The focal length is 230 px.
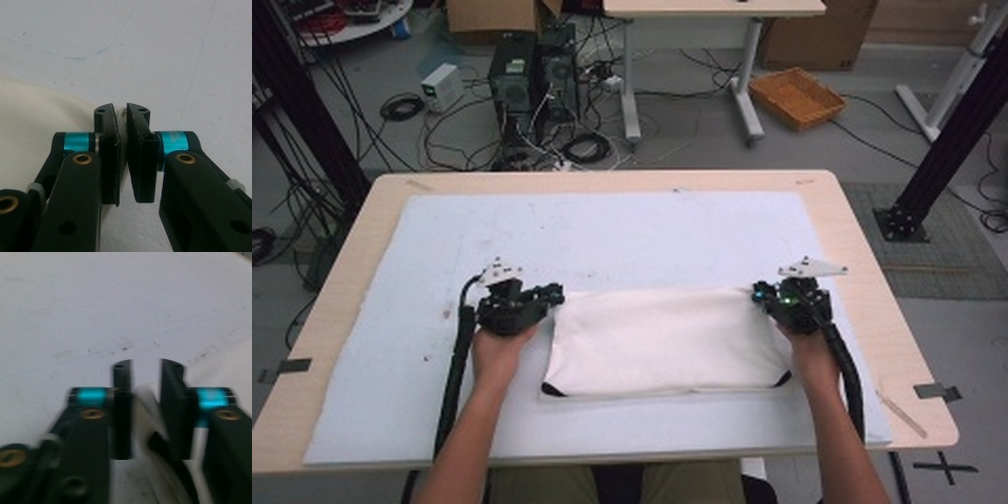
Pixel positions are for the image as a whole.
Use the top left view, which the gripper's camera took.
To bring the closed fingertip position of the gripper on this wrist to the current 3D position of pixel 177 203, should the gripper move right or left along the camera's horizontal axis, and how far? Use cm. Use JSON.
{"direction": "right", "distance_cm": 2.0}

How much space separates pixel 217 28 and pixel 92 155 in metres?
0.204

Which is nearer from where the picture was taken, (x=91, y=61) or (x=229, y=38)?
(x=91, y=61)

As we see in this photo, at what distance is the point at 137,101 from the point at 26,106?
0.076 meters

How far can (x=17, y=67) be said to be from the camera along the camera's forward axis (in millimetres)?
167

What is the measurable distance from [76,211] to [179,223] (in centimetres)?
3.3

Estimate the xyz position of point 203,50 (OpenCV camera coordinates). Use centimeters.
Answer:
(6.5, -6.5, 20.3)

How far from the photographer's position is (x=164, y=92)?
6.71 inches

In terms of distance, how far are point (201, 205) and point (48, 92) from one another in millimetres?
129

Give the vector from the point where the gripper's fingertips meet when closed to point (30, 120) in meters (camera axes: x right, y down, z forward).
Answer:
(-0.057, -0.010, 0.029)

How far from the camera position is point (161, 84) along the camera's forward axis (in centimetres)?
17.5

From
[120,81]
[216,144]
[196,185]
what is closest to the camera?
[196,185]

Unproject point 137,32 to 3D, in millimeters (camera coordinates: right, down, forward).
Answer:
(9, -85, 208)

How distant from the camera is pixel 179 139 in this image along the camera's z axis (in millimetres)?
87

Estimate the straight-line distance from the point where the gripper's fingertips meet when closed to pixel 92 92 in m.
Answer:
0.061

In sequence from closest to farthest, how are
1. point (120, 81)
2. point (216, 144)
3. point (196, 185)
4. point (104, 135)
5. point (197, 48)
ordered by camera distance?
1. point (196, 185)
2. point (104, 135)
3. point (216, 144)
4. point (120, 81)
5. point (197, 48)

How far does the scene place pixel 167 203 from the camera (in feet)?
0.250

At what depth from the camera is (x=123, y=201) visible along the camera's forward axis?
0.123 metres

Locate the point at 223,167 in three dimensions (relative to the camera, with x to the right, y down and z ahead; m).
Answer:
(0.057, 0.024, 0.143)

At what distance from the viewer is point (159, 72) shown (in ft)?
0.596

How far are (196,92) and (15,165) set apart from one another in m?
0.133

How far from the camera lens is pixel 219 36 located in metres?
0.217

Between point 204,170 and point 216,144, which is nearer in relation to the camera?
point 204,170

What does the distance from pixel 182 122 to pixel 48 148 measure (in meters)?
0.088

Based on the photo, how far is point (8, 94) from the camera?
0.152 metres

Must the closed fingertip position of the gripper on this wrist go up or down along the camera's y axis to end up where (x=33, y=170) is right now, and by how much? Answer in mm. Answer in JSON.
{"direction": "down", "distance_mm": 19}

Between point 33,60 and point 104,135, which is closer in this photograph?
point 104,135
